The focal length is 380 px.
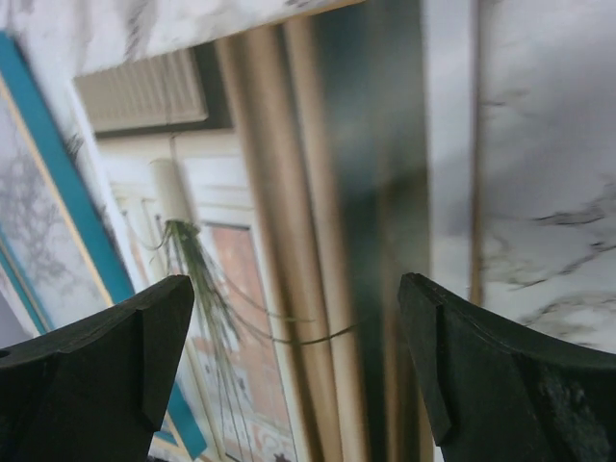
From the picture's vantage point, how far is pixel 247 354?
29.2 centimetres

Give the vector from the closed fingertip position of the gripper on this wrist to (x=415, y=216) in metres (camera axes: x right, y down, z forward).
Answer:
(0.054, -0.027, 0.025)

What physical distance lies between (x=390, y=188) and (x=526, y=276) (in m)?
0.07

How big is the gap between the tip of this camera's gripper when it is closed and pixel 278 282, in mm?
94

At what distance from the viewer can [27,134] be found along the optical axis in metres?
0.33

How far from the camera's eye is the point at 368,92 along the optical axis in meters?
0.17

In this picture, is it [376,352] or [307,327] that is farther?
[307,327]

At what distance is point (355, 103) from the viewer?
17.1 cm

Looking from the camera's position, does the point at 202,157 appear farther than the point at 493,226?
Yes

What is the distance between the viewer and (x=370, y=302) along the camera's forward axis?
0.21 metres

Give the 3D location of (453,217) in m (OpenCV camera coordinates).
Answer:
(0.063, -0.007, 0.166)

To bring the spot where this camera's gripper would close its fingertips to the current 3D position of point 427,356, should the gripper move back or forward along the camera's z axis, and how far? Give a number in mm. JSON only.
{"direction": "back", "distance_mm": 31}

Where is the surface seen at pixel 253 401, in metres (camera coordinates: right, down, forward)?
(-0.048, 0.141, 0.314)

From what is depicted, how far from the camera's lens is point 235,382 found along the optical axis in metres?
0.32

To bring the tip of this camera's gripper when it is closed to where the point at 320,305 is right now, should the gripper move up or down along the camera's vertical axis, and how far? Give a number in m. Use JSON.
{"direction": "down", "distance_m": 0.024}

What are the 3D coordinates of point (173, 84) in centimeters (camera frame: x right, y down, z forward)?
(-8.4, -9.1, 23.0)

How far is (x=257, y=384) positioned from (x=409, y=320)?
0.653 ft

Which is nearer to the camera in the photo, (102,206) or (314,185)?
(314,185)

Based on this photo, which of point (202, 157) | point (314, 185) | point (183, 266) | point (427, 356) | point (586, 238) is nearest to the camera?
point (427, 356)

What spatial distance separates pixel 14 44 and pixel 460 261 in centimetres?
39.9

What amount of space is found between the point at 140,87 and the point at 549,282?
0.26m

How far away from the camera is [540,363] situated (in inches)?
2.43

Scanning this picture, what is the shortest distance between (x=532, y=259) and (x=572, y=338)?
1.52 inches

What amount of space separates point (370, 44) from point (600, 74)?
3.27 inches

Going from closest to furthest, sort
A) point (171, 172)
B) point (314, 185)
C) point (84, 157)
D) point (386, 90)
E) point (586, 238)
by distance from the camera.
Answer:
point (586, 238)
point (386, 90)
point (314, 185)
point (171, 172)
point (84, 157)

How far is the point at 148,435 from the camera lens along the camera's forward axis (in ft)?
0.36

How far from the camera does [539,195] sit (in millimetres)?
144
